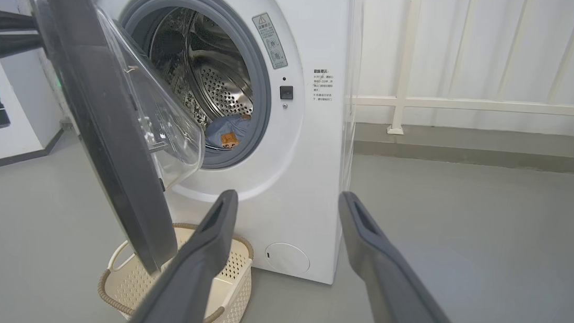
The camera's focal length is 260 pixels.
i need the depth for the point at (363,84)
Answer in a sentence.
Answer:
The point at (363,84) sits 106.8 centimetres from the camera.
i need the depth for the point at (443,262)
Answer in a sentence.
Answer:
The point at (443,262) sits 61.6 centimetres from the camera.
i need the depth for the point at (119,178)
Answer in a sentence.
Answer:
The point at (119,178) sits 19.1 centimetres from the camera.
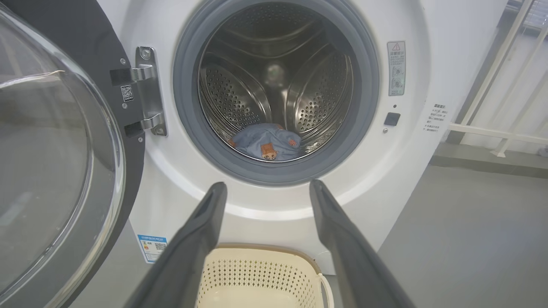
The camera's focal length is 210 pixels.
i need the depth for the point at (199,23)
Answer in a sentence.
Answer:
The point at (199,23) sits 27.4 centimetres from the camera.
i need the depth for the point at (346,28)
Answer in a sentence.
Answer:
The point at (346,28) sits 27.7 centimetres from the camera.
i need the depth for the point at (206,139)
Answer in a sentence.
Answer:
The point at (206,139) sits 36.2 centimetres from the camera.
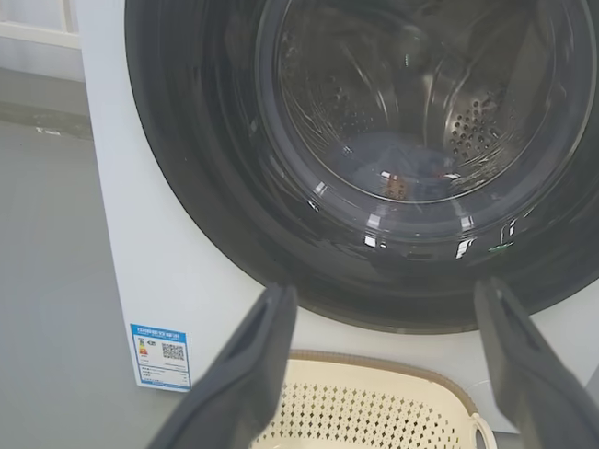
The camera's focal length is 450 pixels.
i need the depth for the point at (7,399)
Answer in a sentence.
Answer:
The point at (7,399) sits 62.2 centimetres from the camera.
i need the depth for the point at (323,47)
Answer in a sentence.
Answer:
The point at (323,47) sits 39.2 centimetres from the camera.
i need the depth for the point at (345,428)
Answer in a sentence.
Answer:
The point at (345,428) sits 56.1 centimetres from the camera.
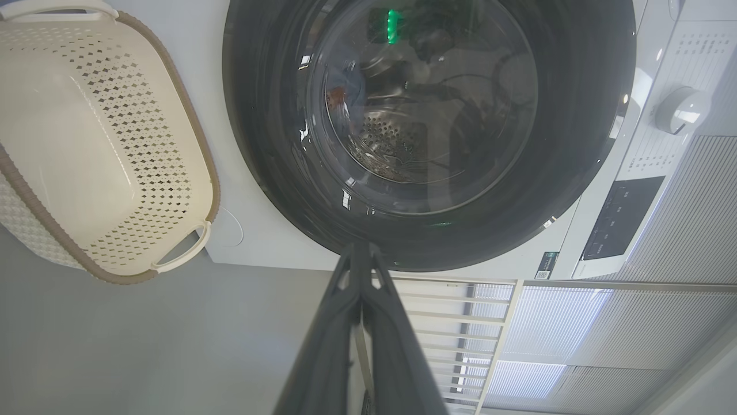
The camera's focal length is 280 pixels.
i need the depth for the point at (135,319)
Answer in a sentence.
Answer:
The point at (135,319) sits 42.6 centimetres from the camera.
i need the depth for the point at (213,173)
Answer in a sentence.
Answer:
The point at (213,173) sits 44.1 centimetres from the camera.
i need the depth for the point at (76,320)
Answer in a sentence.
Answer:
The point at (76,320) sits 34.4 centimetres from the camera.
